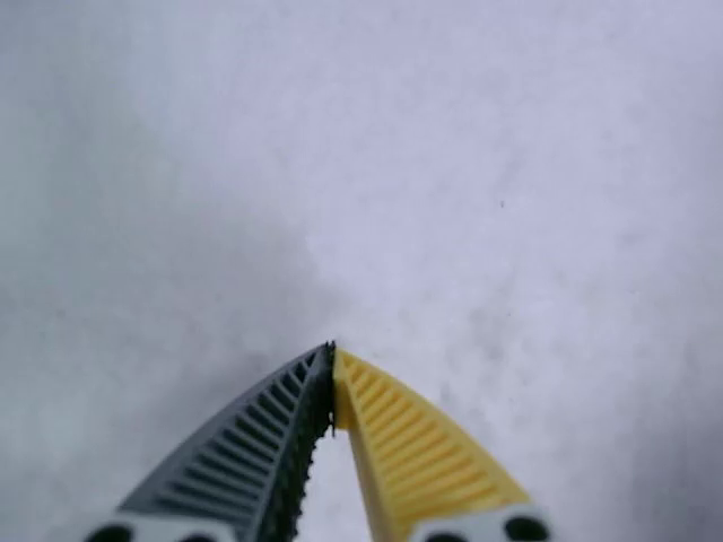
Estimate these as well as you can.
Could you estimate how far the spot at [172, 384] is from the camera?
5.6 in
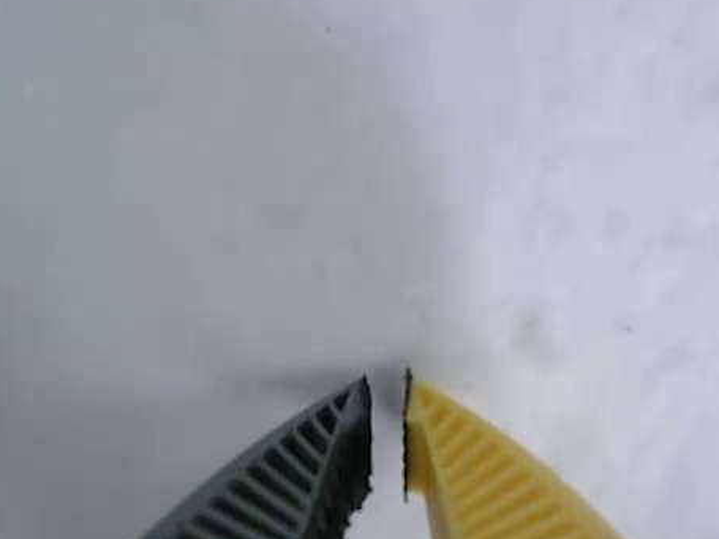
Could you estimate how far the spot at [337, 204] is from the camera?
4.9 in
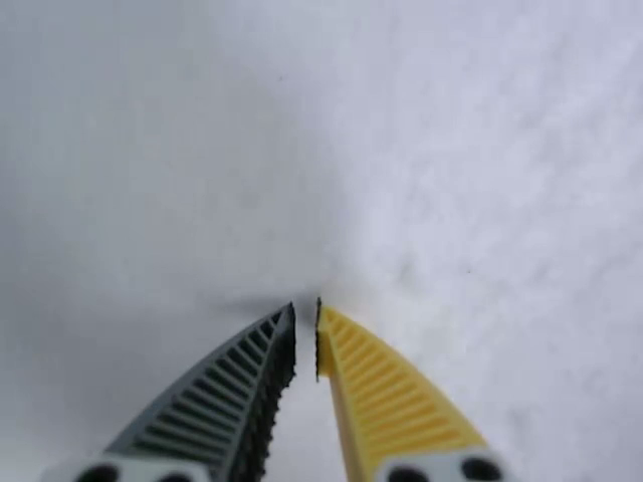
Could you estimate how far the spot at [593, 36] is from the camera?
4.3 in
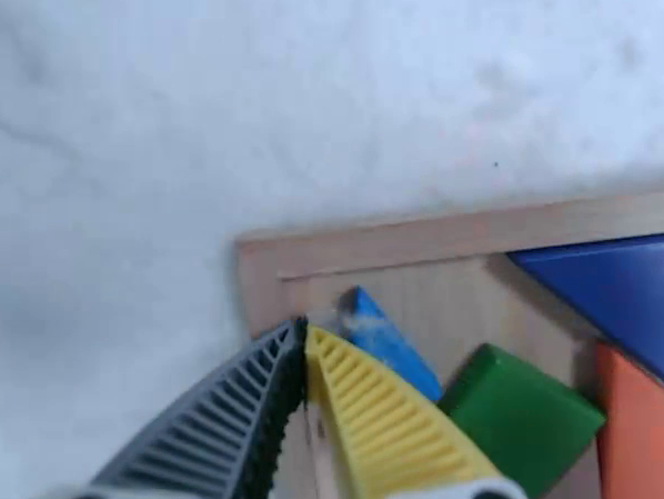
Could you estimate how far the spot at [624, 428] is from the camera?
4.8 in
